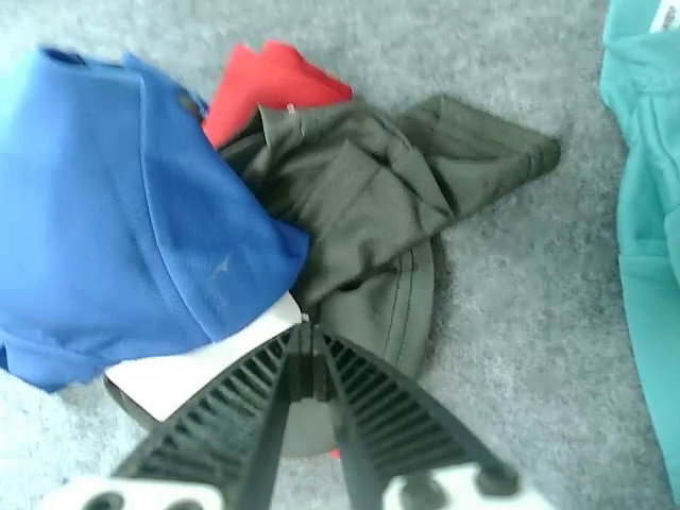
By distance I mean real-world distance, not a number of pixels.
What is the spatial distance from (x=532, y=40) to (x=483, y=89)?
0.032 m

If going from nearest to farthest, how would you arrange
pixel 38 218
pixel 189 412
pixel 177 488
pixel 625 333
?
pixel 177 488
pixel 189 412
pixel 38 218
pixel 625 333

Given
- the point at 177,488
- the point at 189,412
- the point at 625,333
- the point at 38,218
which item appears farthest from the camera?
the point at 625,333

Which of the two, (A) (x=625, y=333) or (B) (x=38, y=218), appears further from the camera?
(A) (x=625, y=333)

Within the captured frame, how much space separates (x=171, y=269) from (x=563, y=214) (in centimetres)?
17.2

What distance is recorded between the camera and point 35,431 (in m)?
0.322

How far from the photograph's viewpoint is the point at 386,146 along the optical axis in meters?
0.214

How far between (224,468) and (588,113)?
219 millimetres

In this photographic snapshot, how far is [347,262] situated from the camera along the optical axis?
22.2 cm

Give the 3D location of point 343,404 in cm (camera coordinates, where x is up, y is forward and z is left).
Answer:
(-3.1, 9.9, -0.1)

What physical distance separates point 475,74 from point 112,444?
300 mm

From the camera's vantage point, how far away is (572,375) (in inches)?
8.33

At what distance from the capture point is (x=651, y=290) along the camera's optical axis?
0.661ft

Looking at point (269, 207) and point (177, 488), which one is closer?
point (177, 488)

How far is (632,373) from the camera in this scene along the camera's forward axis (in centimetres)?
20.4

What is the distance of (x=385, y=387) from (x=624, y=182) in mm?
167

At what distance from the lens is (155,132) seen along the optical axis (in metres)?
0.178

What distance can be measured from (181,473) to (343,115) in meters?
0.166

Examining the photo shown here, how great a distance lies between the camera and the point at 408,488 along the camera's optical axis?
0.074m

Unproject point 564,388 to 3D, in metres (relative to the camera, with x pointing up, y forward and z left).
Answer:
(-0.058, 0.212, -0.100)

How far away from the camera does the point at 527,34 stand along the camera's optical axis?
9.31 inches

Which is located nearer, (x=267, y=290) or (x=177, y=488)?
(x=177, y=488)

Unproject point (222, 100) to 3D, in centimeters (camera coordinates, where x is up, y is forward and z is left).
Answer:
(7.4, 22.9, 5.5)
